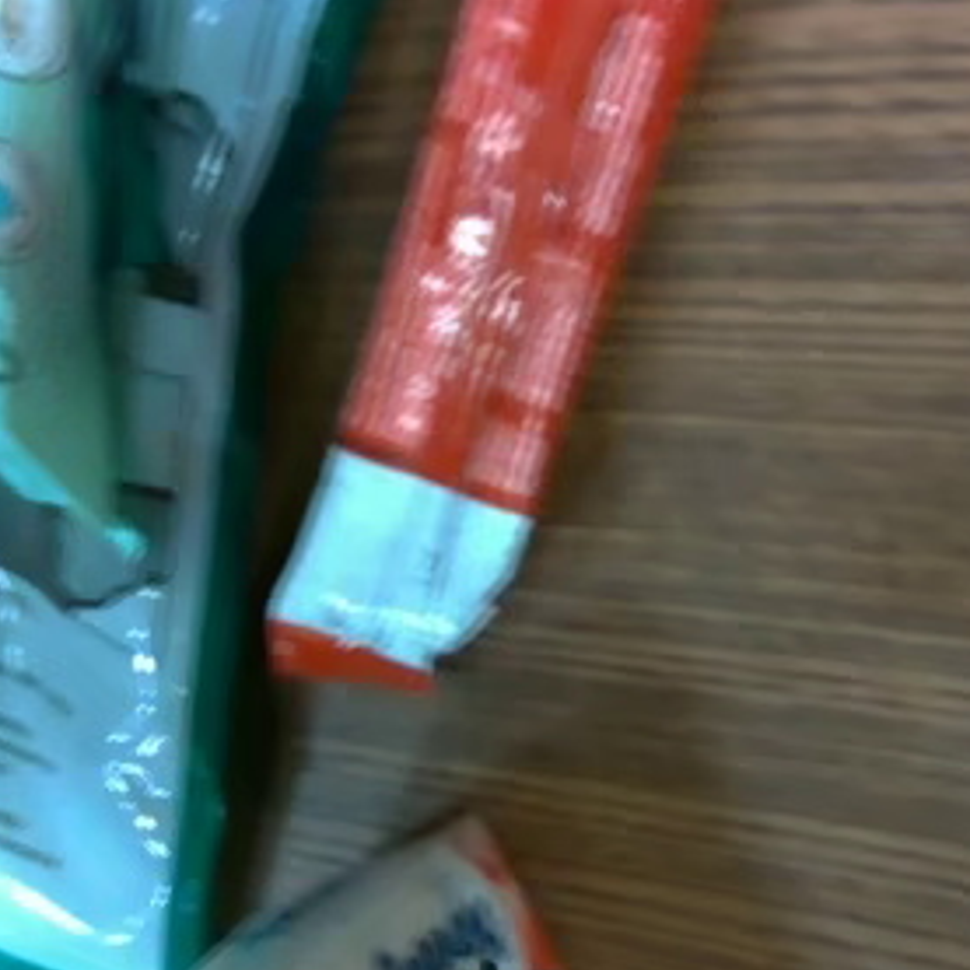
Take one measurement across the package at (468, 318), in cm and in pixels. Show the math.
Actual size ~ 2.5 cm
Endpoints: (384, 291), (584, 355)
Size in the image = sqrt((584 - 384)**2 + (355 - 291)**2) = 210 px
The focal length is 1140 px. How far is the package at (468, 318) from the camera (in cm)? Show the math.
Depth = focal length * actual size / size in the image = 1140 * 2.5 / 210 = 13.6 cm
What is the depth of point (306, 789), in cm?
16.8
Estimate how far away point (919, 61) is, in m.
0.123
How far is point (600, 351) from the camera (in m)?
0.141
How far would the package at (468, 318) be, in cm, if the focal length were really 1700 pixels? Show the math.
Depth = focal length * actual size / size in the image = 1700 * 2.5 / 210 = 20.2 cm
